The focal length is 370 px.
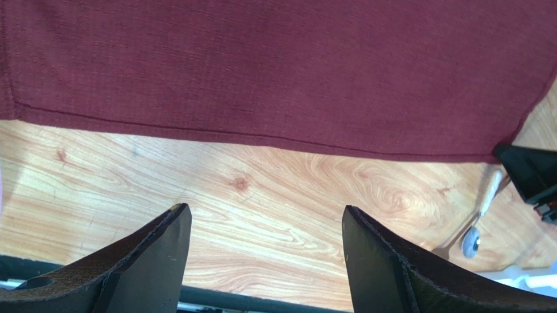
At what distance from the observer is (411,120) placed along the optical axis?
1.156 ft

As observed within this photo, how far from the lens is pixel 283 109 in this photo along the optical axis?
0.285m

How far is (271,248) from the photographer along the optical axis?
364 millimetres

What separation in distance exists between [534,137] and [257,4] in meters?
0.408

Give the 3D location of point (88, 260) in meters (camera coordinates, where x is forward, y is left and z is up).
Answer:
(0.086, 0.045, -0.025)

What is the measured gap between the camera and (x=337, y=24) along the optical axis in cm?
26.7

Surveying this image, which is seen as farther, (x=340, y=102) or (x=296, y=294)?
(x=296, y=294)

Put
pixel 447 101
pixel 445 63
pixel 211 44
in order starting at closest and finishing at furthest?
pixel 211 44 < pixel 445 63 < pixel 447 101

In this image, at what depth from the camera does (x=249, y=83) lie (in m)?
0.262

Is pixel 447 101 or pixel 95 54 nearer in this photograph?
pixel 95 54

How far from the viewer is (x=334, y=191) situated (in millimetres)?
360

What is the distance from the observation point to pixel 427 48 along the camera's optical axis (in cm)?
31.5

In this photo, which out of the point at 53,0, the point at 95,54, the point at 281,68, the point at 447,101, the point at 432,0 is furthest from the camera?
the point at 447,101

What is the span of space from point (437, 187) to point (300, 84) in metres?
0.244

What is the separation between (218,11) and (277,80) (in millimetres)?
66

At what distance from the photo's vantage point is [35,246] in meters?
0.255

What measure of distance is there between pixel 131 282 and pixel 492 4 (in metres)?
0.357

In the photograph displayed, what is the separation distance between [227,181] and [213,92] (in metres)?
0.078

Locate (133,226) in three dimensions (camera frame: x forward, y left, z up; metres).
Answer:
(0.281, 0.112, -0.054)

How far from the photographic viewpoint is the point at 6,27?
0.185m

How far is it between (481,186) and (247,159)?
1.098 feet

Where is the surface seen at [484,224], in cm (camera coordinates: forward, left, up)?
(53.1, -29.2, -9.7)

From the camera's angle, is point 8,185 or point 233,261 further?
point 233,261
